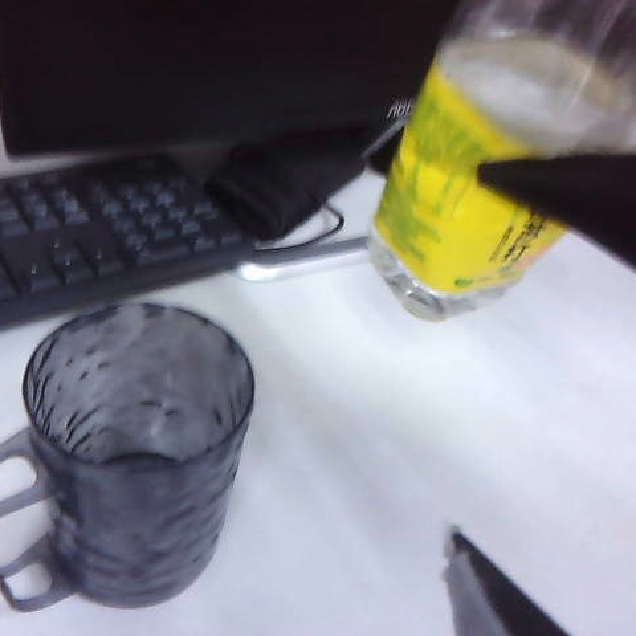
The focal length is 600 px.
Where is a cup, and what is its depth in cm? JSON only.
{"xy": [137, 451], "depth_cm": 28.5}
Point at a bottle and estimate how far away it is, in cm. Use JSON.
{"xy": [461, 200], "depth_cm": 20.9}
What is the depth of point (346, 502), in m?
0.291
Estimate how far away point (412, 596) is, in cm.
26.1
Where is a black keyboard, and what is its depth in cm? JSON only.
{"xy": [11, 252], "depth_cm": 35.5}
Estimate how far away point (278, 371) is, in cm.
35.0
